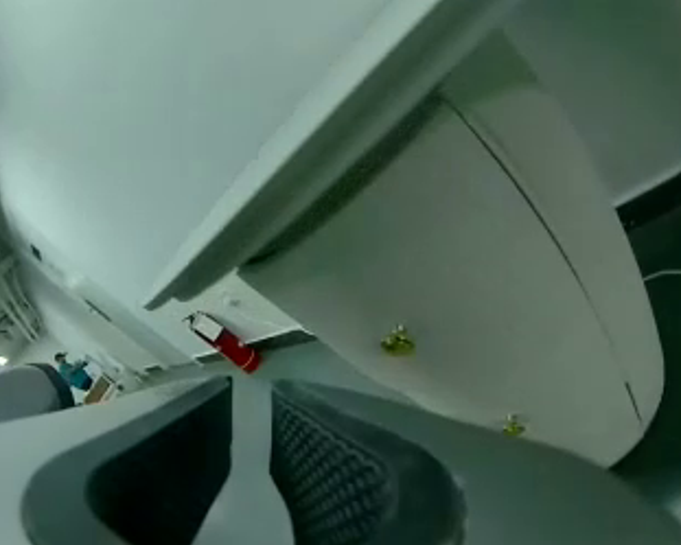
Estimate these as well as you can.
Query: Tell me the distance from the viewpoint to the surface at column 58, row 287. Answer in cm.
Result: 271.2 cm
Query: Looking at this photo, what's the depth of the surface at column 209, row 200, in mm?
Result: 1061 mm
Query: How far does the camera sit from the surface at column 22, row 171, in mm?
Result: 1327 mm
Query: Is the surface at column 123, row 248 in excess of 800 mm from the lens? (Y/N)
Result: Y
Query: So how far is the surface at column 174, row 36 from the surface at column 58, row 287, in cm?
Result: 339.5 cm
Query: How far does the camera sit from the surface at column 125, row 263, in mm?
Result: 1694 mm
